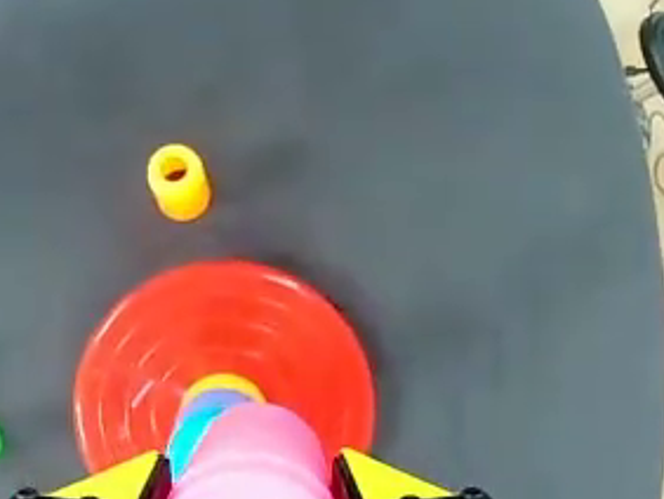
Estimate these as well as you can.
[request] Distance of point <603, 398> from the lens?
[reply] Point <603, 398> lies at roughly 0.316 meters from the camera.
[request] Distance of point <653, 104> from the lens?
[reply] Point <653, 104> lies at roughly 1.298 meters from the camera.
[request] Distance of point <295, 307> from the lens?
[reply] Point <295, 307> lies at roughly 0.267 meters from the camera.
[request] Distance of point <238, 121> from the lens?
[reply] Point <238, 121> lies at roughly 0.299 meters from the camera.
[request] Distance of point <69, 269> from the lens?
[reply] Point <69, 269> lies at roughly 0.266 meters from the camera.
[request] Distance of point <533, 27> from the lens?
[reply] Point <533, 27> lies at roughly 0.355 meters from the camera.
